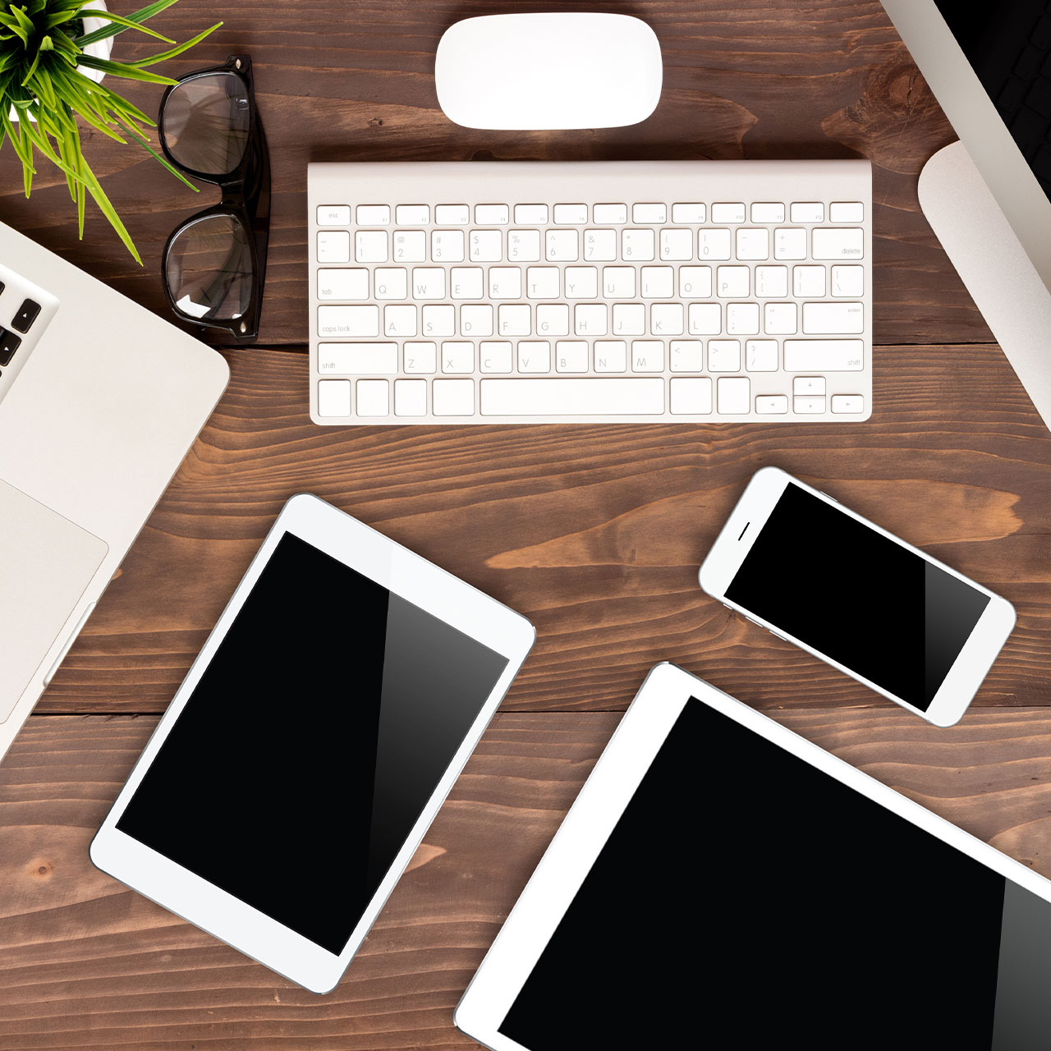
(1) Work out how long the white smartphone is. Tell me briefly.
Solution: Best guess, 14.9 cm.
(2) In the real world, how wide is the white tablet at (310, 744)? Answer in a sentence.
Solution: I'd say 13.7 cm.
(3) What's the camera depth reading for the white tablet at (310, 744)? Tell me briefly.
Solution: Looks like 64.5 cm.
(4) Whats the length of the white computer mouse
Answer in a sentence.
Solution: It comes to about 10.8 cm.
